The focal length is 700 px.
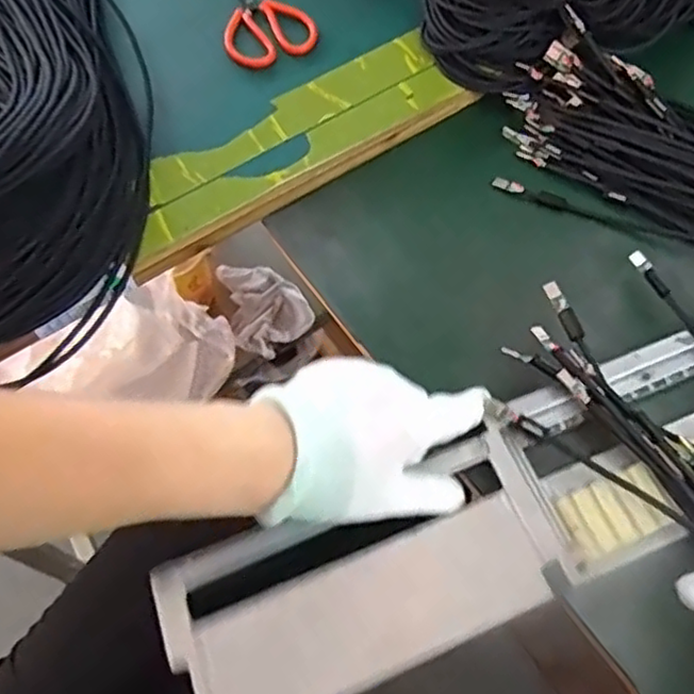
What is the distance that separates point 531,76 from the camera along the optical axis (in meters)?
0.520

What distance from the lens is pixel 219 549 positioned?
0.388 meters

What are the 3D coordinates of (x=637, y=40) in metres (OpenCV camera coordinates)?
(0.219, -0.230, 0.504)

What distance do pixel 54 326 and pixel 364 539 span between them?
0.806ft

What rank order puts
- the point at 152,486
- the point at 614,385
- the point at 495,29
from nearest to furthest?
the point at 152,486 → the point at 614,385 → the point at 495,29

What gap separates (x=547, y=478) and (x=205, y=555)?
19.0cm

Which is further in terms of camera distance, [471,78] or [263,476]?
[471,78]

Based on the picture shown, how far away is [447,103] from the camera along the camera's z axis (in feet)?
1.777

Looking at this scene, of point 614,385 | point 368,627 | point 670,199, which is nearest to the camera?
point 368,627

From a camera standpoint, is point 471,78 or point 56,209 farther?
point 471,78

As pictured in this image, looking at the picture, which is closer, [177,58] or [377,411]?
[377,411]

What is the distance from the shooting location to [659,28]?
19.52 inches

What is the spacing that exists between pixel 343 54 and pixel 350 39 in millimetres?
23

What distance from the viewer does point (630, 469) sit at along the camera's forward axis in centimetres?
39.1

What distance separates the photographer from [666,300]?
435mm

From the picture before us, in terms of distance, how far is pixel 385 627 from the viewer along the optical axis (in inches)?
14.13

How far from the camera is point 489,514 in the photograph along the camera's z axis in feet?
1.262

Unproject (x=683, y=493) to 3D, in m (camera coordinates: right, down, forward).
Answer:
(0.179, 0.077, 0.378)

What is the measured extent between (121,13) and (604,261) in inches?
19.40

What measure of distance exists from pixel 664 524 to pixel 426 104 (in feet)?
1.122

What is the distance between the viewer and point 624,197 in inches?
19.07

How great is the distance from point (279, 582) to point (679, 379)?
10.16 inches

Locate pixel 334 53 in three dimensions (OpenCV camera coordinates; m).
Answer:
(-0.010, -0.247, 0.572)
